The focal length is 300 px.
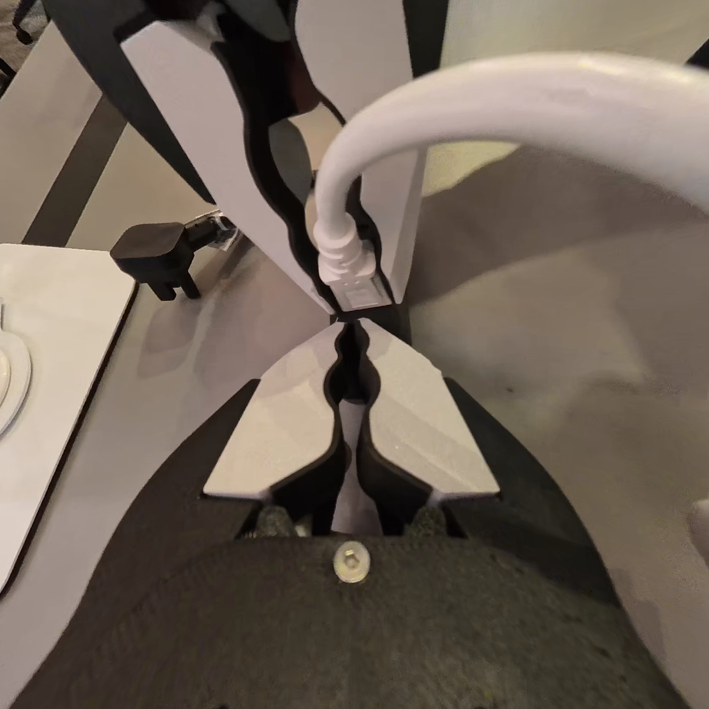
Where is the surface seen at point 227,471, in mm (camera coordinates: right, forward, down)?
(-29, 67, 26)

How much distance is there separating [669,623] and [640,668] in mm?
122

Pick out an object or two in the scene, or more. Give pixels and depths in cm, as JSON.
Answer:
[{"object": "strip", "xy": [399, 320], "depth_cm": 14.0}, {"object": "white plug", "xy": [347, 264], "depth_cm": 10.6}, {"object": "white board", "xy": [57, 326], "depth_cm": 20.4}]

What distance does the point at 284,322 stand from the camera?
18.0 cm

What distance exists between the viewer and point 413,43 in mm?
69

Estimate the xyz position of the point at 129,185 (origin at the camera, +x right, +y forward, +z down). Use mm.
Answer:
(-181, 239, -136)

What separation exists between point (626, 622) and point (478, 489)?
27mm

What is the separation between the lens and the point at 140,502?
6.1 centimetres

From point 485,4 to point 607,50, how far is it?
0.328 feet

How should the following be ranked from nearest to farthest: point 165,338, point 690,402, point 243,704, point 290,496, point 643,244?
point 243,704, point 290,496, point 690,402, point 643,244, point 165,338

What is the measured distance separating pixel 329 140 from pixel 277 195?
0.154 metres

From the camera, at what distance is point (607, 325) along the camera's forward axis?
0.148 meters

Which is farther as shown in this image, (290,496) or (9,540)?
(9,540)

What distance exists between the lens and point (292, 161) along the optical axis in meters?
0.123

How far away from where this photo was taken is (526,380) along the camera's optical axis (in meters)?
0.147

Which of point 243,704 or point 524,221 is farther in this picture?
point 524,221

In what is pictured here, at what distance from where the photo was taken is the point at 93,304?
0.205 meters

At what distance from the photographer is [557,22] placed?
210mm
